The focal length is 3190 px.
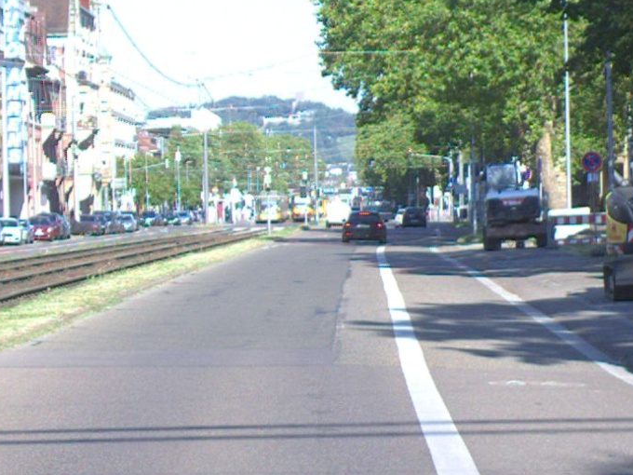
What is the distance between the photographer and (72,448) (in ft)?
69.6

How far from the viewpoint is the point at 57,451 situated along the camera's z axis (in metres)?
21.1

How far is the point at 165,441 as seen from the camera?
859 inches

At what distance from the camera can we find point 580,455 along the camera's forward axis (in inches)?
805

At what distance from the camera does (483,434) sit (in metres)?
22.5

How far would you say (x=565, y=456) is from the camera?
20677 mm

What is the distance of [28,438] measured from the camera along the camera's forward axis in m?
22.2
